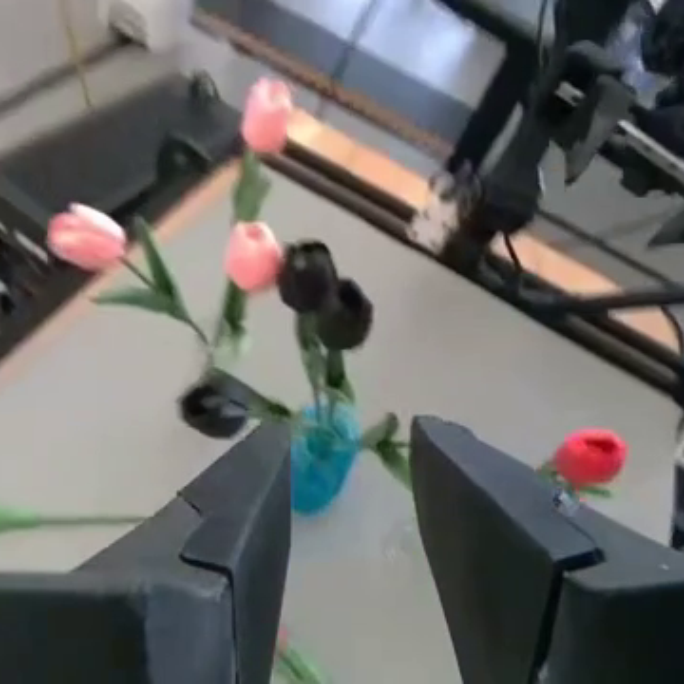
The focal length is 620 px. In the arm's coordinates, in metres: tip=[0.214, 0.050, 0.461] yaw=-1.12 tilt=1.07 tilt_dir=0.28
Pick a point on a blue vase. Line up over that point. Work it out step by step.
Blue vase: pixel (322, 445)
Going straight down, the gripper lands: below the image
Error right in the image ≈ 0.113 m
Error up in the image ≈ 0.219 m
Image right, in the arm's axes = (cos(yaw), sin(yaw)) = (cos(-1.12), sin(-1.12)) = (0.436, -0.900)
Image up, in the arm's axes = (-sin(yaw), cos(yaw)) = (0.900, 0.436)
Move = error right · image right + error up · image up = 0.113 · (0.436, -0.900) + 0.219 · (0.900, 0.436) = (0.246, -0.006) m
New position = tip + move = (0.214, 0.050) + (0.246, -0.006) = (0.460, 0.044) m
Length of the move = √(0.246² + (-0.006)²) = 0.246 m
Lined up already (within 0.02 m)? 0.246 ≥ 0.02, so no
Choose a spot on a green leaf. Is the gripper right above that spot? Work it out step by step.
Green leaf: pixel (141, 297)
Going straight down, the gripper lands: below the image
Error right in the image ≈ -0.053 m
Error up in the image ≈ 0.246 m
Image right, in the arm's axes = (cos(yaw), sin(yaw)) = (cos(-1.12), sin(-1.12)) = (0.436, -0.900)
Image up, in the arm's axes = (-sin(yaw), cos(yaw)) = (0.900, 0.436)
Move = error right · image right + error up · image up = -0.053 · (0.436, -0.900) + 0.246 · (0.900, 0.436) = (0.198, 0.155) m
New position = tip + move = (0.214, 0.050) + (0.198, 0.155) = (0.412, 0.205) m
Length of the move = √(0.198² + 0.155²) = 0.251 m
Lined up (within 0.02 m)? 0.251 ≥ 0.02, so no
